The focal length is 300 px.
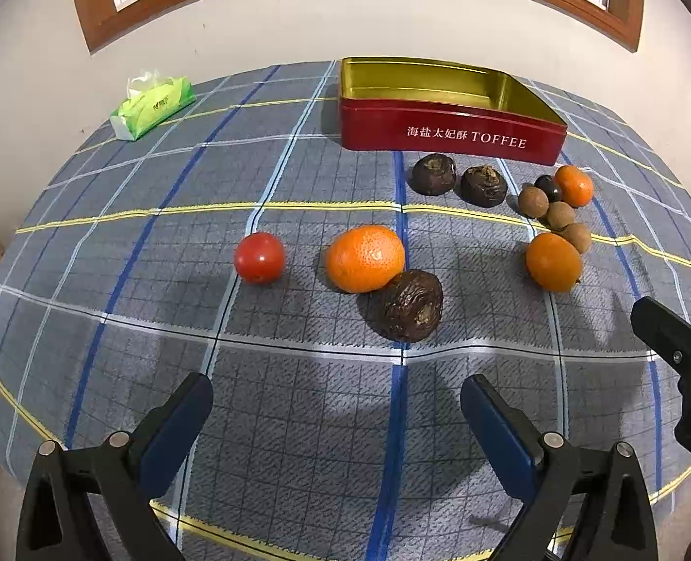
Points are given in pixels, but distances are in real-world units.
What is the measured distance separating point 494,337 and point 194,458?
6.79 inches

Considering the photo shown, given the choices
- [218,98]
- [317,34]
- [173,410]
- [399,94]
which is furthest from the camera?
[317,34]

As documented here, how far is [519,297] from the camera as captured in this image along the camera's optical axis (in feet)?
0.528

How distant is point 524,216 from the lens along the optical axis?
20.3cm

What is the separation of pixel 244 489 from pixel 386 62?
44.5cm

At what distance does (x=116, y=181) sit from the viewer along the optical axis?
278mm

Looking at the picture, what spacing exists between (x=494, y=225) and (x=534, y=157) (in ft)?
0.421

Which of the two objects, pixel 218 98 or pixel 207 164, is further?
pixel 218 98

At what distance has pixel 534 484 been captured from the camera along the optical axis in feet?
0.169

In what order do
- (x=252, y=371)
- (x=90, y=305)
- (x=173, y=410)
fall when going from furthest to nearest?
(x=90, y=305) → (x=252, y=371) → (x=173, y=410)

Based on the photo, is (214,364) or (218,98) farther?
(218,98)

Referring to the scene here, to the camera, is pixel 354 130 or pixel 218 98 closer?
pixel 354 130

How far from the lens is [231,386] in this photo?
0.467 ft

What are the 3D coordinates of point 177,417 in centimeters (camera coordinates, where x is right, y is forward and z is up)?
(-4.9, 7.1, -4.0)

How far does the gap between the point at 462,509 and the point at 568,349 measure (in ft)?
0.365

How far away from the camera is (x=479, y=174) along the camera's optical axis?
0.198 m

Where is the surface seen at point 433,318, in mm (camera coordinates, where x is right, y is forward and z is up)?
(44, 145, -19)

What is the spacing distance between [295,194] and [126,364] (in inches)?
6.88

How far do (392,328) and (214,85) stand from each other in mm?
575

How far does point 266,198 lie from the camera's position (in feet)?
0.732

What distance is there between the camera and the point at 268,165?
251mm

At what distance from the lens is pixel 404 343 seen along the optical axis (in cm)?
15.2

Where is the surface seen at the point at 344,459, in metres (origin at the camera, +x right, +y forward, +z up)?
(0.000, 0.120, -0.082)
